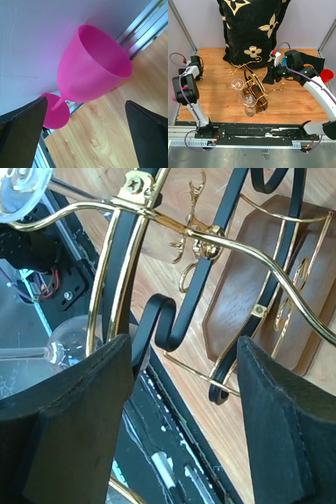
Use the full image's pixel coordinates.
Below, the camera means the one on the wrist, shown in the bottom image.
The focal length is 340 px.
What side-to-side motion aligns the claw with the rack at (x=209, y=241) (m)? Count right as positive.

0.012

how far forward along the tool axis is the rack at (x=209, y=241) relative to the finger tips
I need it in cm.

4.1

